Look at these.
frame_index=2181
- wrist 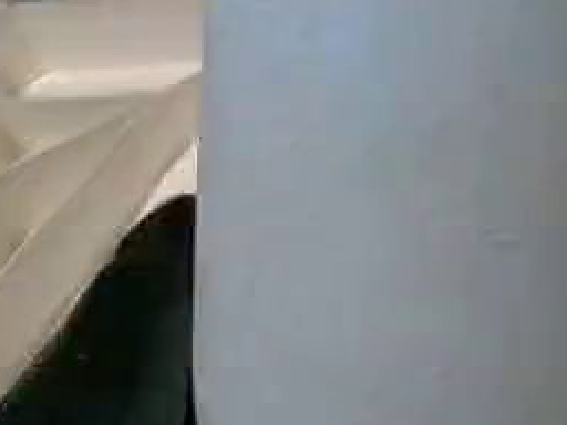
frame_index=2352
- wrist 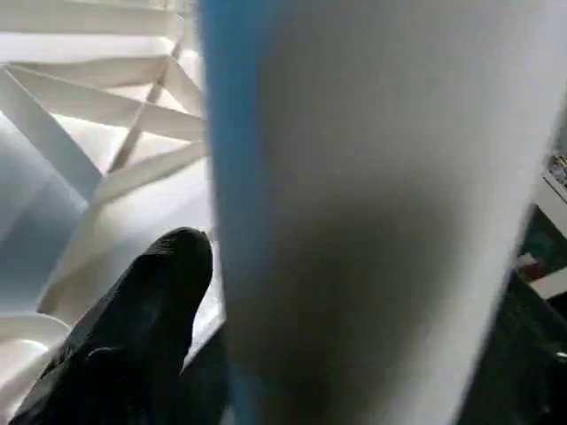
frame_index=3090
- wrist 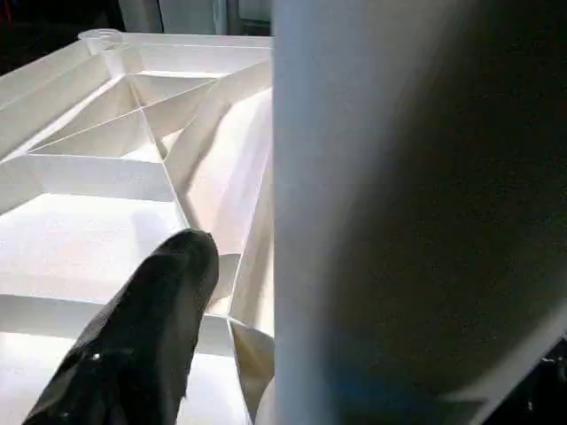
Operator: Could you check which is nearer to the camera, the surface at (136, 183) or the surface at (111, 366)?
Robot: The surface at (111, 366)
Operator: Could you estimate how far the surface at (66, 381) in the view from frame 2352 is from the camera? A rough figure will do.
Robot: 52 millimeters
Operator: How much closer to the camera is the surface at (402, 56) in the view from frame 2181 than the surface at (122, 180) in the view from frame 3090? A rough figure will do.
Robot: 188 millimeters
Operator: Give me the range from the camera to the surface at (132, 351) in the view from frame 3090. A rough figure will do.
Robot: 54 millimeters
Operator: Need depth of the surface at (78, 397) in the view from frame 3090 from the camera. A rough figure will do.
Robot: 47 millimeters
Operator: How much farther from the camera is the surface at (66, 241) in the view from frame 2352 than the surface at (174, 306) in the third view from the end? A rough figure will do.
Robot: 137 millimeters
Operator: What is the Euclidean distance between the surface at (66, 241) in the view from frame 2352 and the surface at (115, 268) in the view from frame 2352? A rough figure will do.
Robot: 35 millimeters
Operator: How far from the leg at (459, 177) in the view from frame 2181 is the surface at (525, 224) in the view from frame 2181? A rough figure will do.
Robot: 6 millimeters
